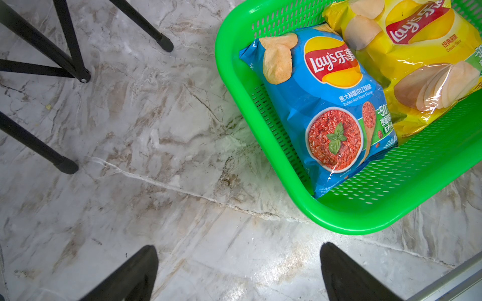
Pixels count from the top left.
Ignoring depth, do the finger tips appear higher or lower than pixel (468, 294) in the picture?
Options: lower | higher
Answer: higher
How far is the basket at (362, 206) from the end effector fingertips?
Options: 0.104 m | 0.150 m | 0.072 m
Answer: 0.150 m
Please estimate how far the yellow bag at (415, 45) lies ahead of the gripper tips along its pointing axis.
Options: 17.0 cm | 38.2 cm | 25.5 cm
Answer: 17.0 cm
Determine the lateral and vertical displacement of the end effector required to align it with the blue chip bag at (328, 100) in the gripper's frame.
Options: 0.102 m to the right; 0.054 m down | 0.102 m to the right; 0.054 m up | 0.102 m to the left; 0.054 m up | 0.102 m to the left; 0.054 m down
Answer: 0.102 m to the right; 0.054 m up
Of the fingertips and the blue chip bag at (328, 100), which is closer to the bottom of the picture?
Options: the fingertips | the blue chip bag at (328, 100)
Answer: the fingertips
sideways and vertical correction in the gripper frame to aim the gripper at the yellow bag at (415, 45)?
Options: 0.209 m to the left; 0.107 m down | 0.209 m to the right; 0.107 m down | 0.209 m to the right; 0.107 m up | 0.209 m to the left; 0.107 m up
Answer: 0.209 m to the right; 0.107 m up
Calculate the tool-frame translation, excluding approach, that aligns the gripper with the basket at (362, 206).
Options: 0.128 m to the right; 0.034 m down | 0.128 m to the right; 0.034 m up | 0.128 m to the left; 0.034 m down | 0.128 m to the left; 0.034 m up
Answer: 0.128 m to the right; 0.034 m down
